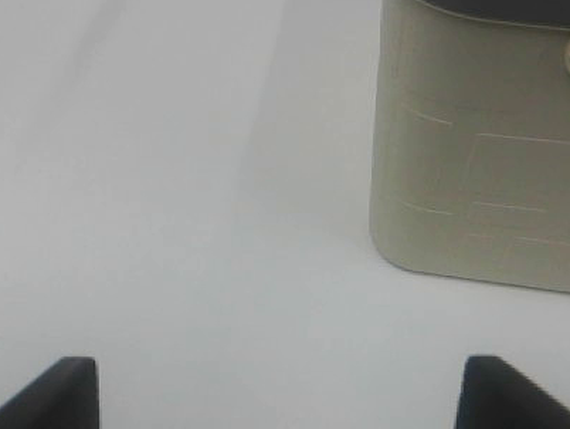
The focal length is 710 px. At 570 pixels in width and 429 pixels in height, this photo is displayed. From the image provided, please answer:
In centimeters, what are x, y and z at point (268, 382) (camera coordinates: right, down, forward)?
(-0.9, 9.2, 38.6)

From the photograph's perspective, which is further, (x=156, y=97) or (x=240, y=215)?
(x=156, y=97)

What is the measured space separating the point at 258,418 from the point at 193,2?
0.382m

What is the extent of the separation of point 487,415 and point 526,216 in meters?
0.283

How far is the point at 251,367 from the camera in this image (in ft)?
1.284

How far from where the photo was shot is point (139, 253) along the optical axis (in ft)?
1.442

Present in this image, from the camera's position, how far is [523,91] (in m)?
0.304

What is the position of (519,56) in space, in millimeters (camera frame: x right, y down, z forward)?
(95, -64, 290)

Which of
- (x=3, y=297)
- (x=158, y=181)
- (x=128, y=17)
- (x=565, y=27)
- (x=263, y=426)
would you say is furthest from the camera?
(x=128, y=17)

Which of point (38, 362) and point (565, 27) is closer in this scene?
point (565, 27)

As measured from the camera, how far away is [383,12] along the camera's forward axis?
1.061ft

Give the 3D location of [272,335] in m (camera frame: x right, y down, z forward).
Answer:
(-0.007, 0.069, 0.404)

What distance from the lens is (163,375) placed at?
1.270 feet

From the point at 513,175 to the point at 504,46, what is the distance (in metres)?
0.080

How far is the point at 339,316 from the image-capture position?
41.3 cm

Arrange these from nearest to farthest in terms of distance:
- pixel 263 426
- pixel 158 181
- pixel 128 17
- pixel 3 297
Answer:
pixel 263 426 → pixel 3 297 → pixel 158 181 → pixel 128 17

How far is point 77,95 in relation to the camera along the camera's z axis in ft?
1.746

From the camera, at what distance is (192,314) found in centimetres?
41.2

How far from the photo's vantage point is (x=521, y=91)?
305 mm

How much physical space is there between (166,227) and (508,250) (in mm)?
208

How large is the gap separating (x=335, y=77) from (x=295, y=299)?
20.6cm

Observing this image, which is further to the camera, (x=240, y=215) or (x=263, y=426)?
(x=240, y=215)

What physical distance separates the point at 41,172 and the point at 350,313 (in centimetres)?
23.1
